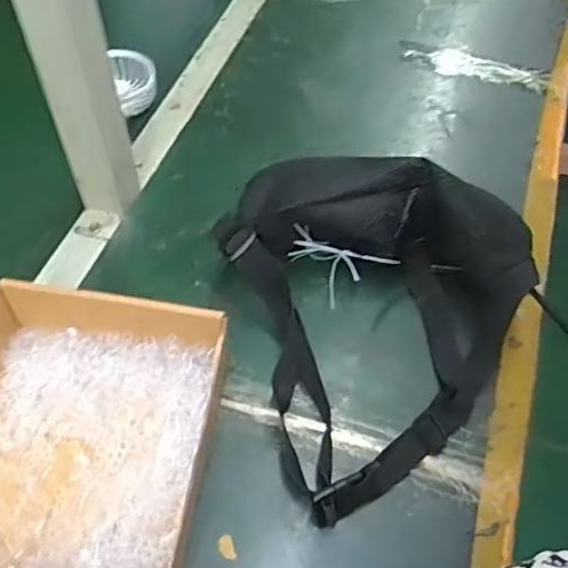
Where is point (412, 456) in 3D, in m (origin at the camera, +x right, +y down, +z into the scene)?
(0.097, 0.129, 0.470)

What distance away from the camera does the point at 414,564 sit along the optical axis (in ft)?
1.422

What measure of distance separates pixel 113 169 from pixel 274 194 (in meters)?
0.147

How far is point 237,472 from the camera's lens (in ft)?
1.555

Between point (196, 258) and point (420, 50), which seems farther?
point (420, 50)

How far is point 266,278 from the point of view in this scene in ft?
1.740

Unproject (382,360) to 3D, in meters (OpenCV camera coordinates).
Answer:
(0.085, 0.066, 0.545)

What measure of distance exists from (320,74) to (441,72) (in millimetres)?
145

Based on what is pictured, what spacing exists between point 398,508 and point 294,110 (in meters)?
0.451

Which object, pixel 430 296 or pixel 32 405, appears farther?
pixel 430 296

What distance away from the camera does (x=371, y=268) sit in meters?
0.586

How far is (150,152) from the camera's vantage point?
678 mm

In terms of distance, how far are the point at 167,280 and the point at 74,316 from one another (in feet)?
0.351

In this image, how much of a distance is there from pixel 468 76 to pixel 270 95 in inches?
9.48

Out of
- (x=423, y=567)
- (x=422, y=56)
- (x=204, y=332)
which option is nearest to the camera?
(x=423, y=567)

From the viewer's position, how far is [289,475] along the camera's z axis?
1.555 ft

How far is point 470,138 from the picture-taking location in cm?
74.0

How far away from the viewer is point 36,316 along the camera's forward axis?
0.509 meters

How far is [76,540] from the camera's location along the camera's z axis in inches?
16.73

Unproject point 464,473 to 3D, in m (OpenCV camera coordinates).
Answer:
(0.139, 0.146, 0.478)

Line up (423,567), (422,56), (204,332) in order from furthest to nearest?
(422,56), (204,332), (423,567)

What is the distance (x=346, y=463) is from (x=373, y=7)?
62.3cm

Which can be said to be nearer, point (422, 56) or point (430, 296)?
point (430, 296)
